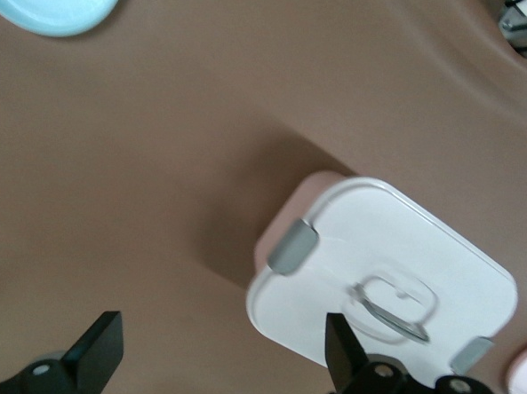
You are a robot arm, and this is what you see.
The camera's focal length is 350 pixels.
Along the tool's pointing axis, how far past the tip is the blue plate at (56,2)? Roughly is fine.
Answer:
About 273 mm
State the lateral offset of the box at (385,250) with respect to the gripper tips. Roughly is fine.
Answer:
Right: 174 mm
vertical offset, wrist-cam image, gripper line to the blue plate at (56,2)
Roughly is fine.
Answer:
Up: 281 mm
